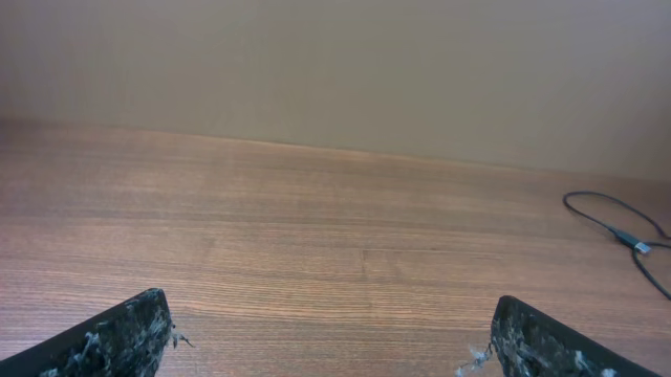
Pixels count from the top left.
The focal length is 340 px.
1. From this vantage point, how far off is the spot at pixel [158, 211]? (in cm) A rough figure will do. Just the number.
40
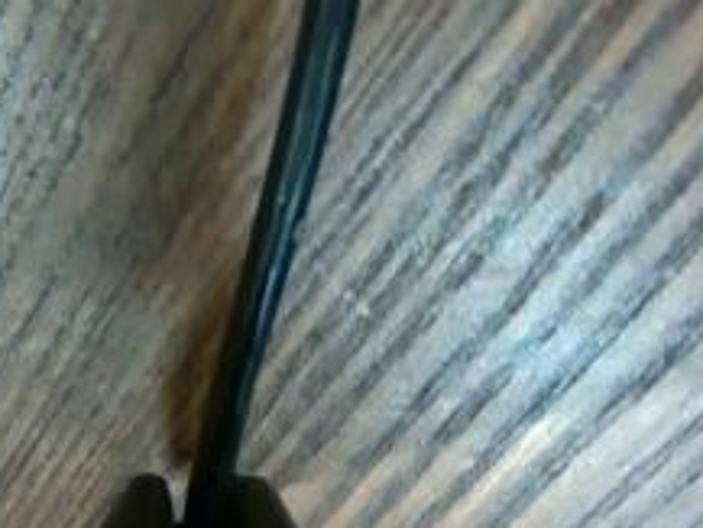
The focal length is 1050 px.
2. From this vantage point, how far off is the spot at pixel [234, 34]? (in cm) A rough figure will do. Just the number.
7
